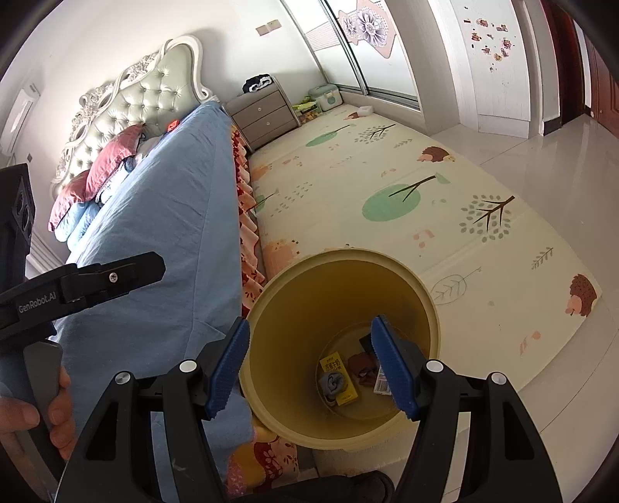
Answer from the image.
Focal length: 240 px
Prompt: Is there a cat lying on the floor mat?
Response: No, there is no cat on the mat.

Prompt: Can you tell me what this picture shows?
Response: A hand-held gripper with blue-tipped fingers is held over a round tan bin containing a few small items, in a bedroom with a blue-covered bed and a play mat decorated with hedgehogs and plants.

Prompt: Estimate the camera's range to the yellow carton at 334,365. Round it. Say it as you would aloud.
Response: Forty-eight centimetres

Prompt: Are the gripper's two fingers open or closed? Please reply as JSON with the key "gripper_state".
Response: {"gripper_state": "open"}

